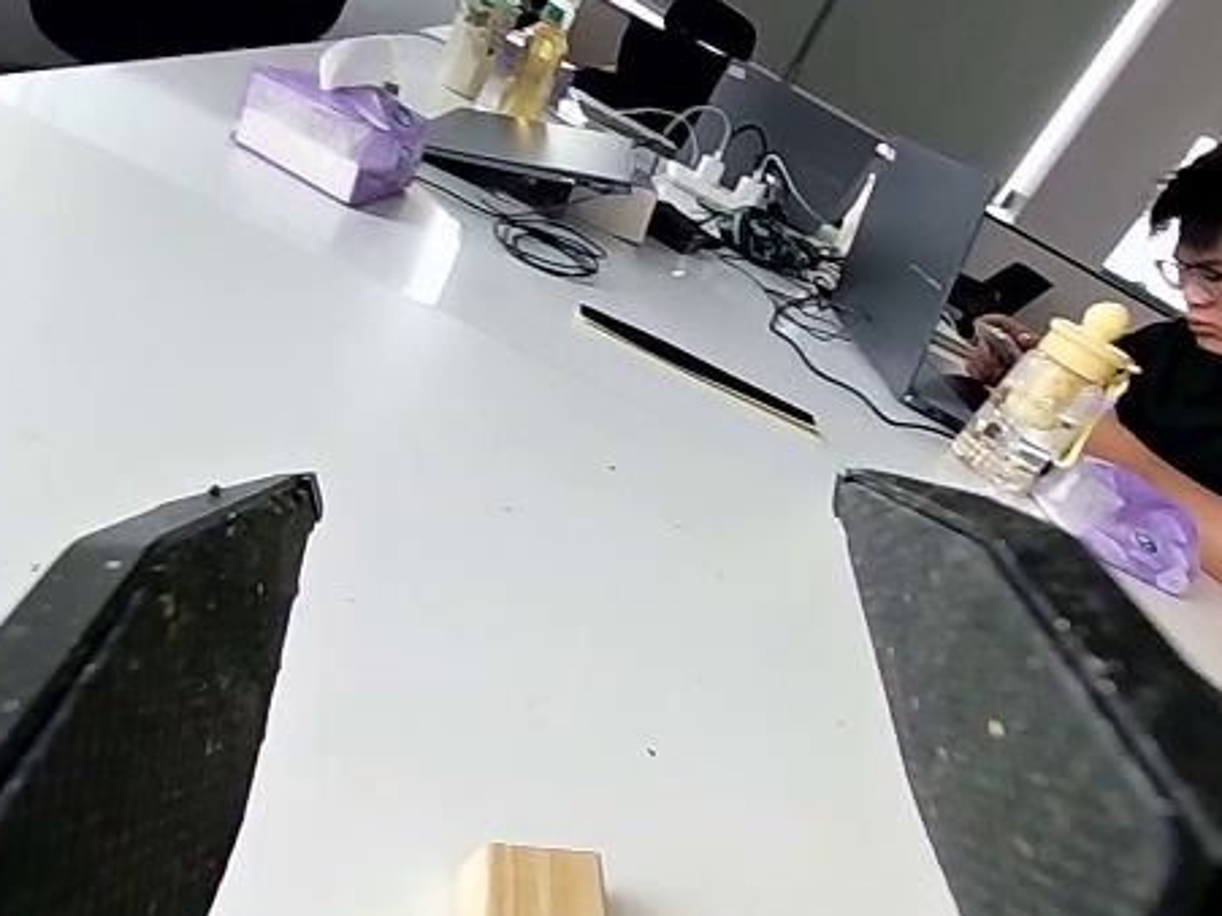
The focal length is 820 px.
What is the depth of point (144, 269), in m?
0.380
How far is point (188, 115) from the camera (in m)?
0.583
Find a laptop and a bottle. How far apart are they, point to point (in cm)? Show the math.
Laptop: pixel (922, 218), depth: about 91.6 cm
Bottle: pixel (1036, 421), depth: about 75.5 cm
Gap in the image plane: about 23.2 cm
Depth gap = 91.6 - 75.5 = 16.1 cm
Distance = sqrt(gap in the image plane^2 + depth gap^2) = sqrt(23.2^2 + 16.1^2) = 28.2 cm
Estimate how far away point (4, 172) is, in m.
0.394
